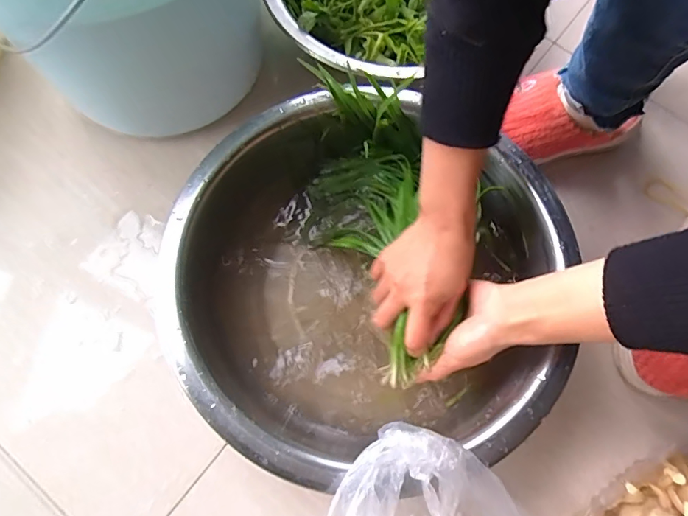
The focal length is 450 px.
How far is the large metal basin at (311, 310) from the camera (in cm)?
44.9
